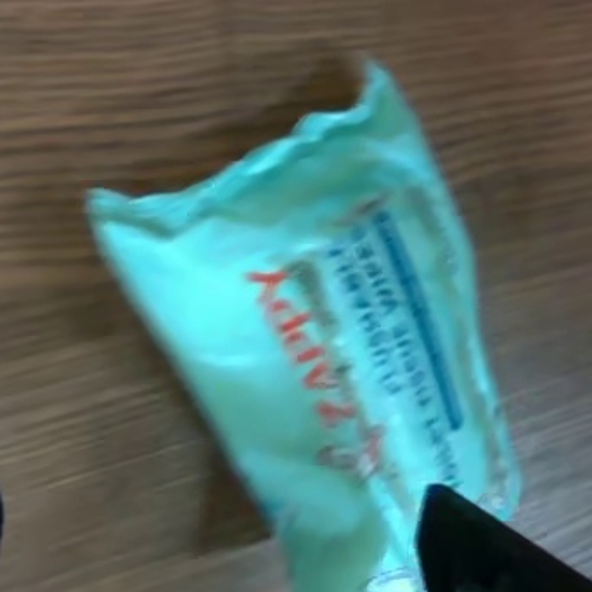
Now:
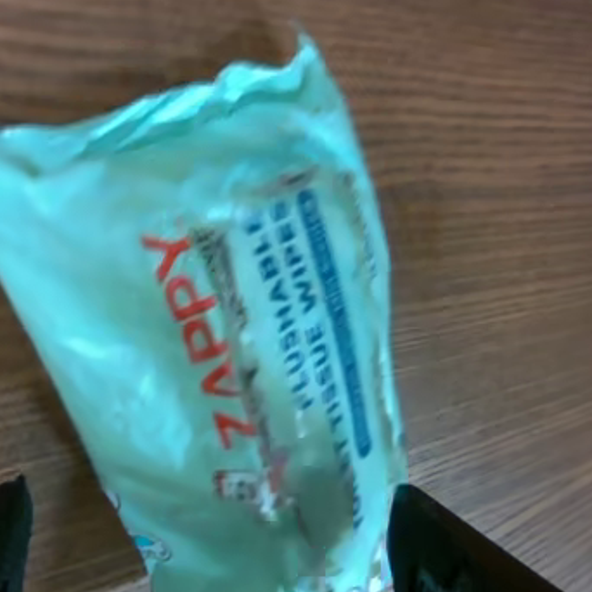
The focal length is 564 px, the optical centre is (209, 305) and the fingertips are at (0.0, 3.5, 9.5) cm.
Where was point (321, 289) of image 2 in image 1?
[401, 293]
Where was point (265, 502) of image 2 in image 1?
[365, 471]
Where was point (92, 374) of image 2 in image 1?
[219, 380]
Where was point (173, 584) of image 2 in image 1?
[299, 540]
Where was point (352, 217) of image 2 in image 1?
[428, 225]
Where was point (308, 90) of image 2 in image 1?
[381, 117]
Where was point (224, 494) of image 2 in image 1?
[330, 465]
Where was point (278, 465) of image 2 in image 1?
[374, 440]
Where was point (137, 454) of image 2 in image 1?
[258, 437]
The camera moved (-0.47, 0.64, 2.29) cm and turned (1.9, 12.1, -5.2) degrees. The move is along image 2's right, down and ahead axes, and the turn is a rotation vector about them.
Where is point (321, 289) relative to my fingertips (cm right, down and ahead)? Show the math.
Match in image 1: (401, 293)
Lens distortion: small
With the camera's turn undone = (401, 293) rotated by (-1.9, -12.1, 5.2) degrees = (275, 323)
Parallax in x = 275 - 321 = -46 px
Pixels from centre = 275 - 209 = 66 px
Depth = (focal length · move right - pixels from centre · move ahead) / parallax = (564 · (-0.47) - 66 · 2.29) / (-46) = (-265.08 - 151.14) / (-46) = -416.22 / (-46) = 9.0 cm
Right of the camera = (x - centre x) · depth / focal length = (321 - 209) · 9.0 / 564 = 1.8 cm
Down from the camera = (y - centre y) · depth / focal length = (289 - 305) · 9.0 / 564 = -0.3 cm
From the fingertips = (right, down, depth) - fingertips = (1.8, -0.3, 9.0) - (0.0, 3.5, 9.5) = (1.8, -3.8, -0.5) cm
Between the fingers? no
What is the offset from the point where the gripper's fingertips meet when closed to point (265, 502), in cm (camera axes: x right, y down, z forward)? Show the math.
Match in image 1: (365, 471)
Lens distortion: small
With the camera's turn undone = (365, 471) rotated by (-1.9, -12.1, 5.2) degrees = (227, 494)
Parallax in x = 227 - 265 = -38 px
Pixels from centre = 227 - 209 = 18 px
Depth = (focal length · move right - pixels from centre · move ahead) / parallax = (564 · (-0.47) - 18 · 2.29) / (-38) = (-265.08 - 41.22) / (-38) = -306.3 / (-38) = 8.1 cm
Right of the camera = (x - centre x) · depth / focal length = (265 - 209) · 8.1 / 564 = 0.8 cm
Down from the camera = (y - centre y) · depth / focal length = (502 - 305) · 8.1 / 564 = 2.8 cm
From the fingertips = (right, down, depth) - fingertips = (0.8, 2.8, 8.1) - (0.0, 3.5, 9.5) = (0.8, -0.7, -1.4) cm
Between the fingers? maybe
